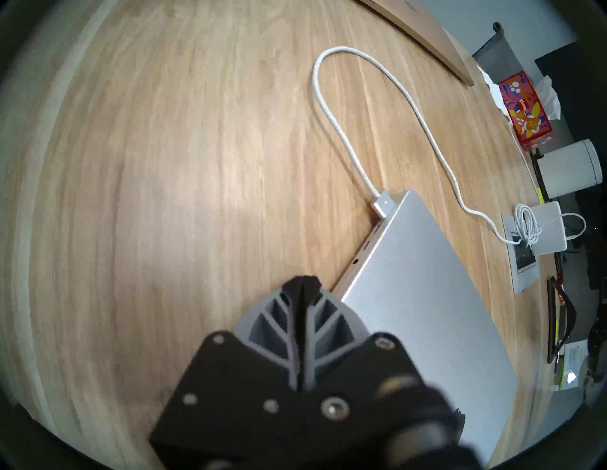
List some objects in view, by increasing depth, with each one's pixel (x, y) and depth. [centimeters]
silver laptop: [406, 281], 12.9 cm
brown wooden board: [408, 15], 27.4 cm
white charging cable: [528, 230], 32.4 cm

